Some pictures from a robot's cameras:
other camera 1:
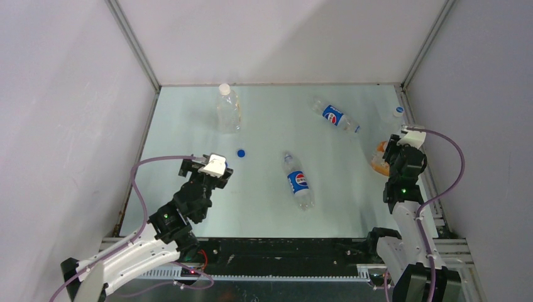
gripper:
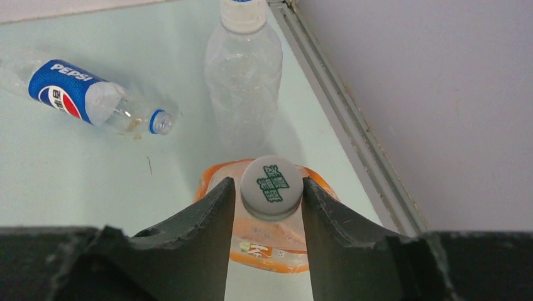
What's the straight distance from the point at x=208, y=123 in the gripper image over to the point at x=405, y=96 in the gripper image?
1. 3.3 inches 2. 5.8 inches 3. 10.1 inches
3
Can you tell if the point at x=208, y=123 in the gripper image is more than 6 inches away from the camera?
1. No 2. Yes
2
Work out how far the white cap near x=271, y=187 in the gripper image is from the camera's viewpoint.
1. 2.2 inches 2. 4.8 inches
2
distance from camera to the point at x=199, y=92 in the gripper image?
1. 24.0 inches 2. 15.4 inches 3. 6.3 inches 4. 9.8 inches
2
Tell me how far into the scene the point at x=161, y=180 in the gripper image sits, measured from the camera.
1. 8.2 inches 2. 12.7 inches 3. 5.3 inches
2
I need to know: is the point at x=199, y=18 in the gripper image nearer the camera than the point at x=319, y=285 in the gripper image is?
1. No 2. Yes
1
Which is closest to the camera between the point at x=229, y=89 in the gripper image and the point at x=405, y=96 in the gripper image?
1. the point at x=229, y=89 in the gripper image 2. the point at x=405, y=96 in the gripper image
1
